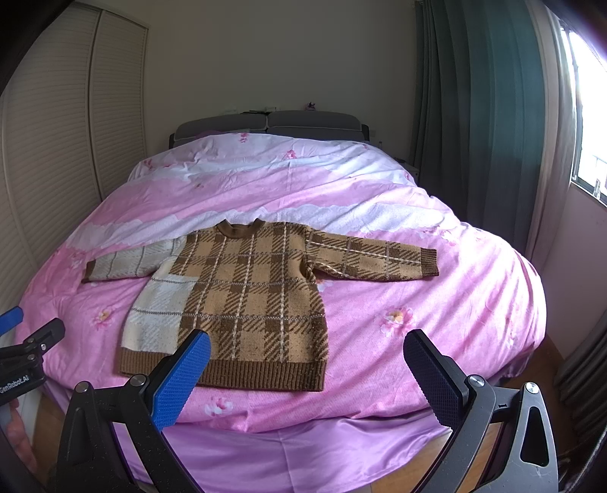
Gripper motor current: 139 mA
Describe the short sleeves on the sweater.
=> The sweater's sleeves are long, not short.
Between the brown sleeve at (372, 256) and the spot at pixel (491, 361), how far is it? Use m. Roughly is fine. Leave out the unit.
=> 0.37
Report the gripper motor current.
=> 139 mA
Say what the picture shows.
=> A brown checked sweater with a pale section lies spread out on a pink floral bed, with gripper jaws in the foreground and a curtained window to the right.
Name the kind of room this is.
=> A bedroom.
